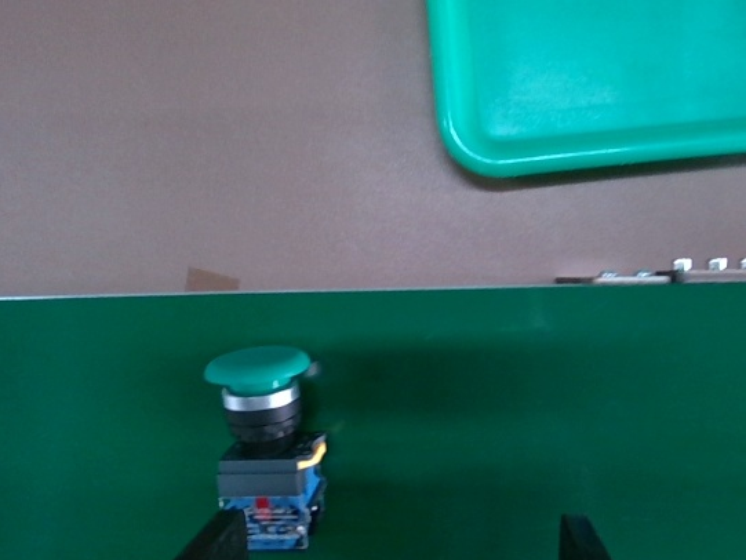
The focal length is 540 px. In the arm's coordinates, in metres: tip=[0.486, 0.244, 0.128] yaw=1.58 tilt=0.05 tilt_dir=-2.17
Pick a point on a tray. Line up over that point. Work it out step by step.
Tray: at (552, 86)
Going straight down, the gripper lands at: (422, 460)
Gap right in the image ≈ 0.065 m
Gap up in the image ≈ 0.175 m
Image right, in the arm's axes = (cos(yaw), sin(yaw)) = (cos(1.58), sin(1.58)) = (-0.009, 1.000)
Image up, in the arm's axes = (-sin(yaw), cos(yaw)) = (-1.000, -0.009)
Move = gap right × image right + gap up × image up = 0.065 × (-0.009, 1.000) + 0.175 × (-1.000, -0.009) = (-0.176, 0.063) m
Target = tip + move = (0.486, 0.244) + (-0.176, 0.063) = (0.310, 0.307) m
Distance to move = √((-0.176)² + 0.063²) = 0.187 m
Lined up already (within 0.02 m)? 0.187 ≥ 0.02, so no
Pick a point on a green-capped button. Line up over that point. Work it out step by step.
Green-capped button: at (254, 371)
Going straight down, the gripper lands at: (422, 460)
Gap right in the image ≈ -0.062 m
Gap up in the image ≈ 0.043 m
Image right, in the arm's axes = (cos(yaw), sin(yaw)) = (cos(1.58), sin(1.58)) = (-0.009, 1.000)
Image up, in the arm's axes = (-sin(yaw), cos(yaw)) = (-1.000, -0.009)
Move = gap right × image right + gap up × image up = -0.062 × (-0.009, 1.000) + 0.043 × (-1.000, -0.009) = (-0.042, -0.062) m
Target = tip + move = (0.486, 0.244) + (-0.042, -0.062) = (0.444, 0.182) m
Distance to move = √((-0.042)² + (-0.062)²) = 0.075 m
Lined up already (within 0.02 m)? 0.075 ≥ 0.02, so no
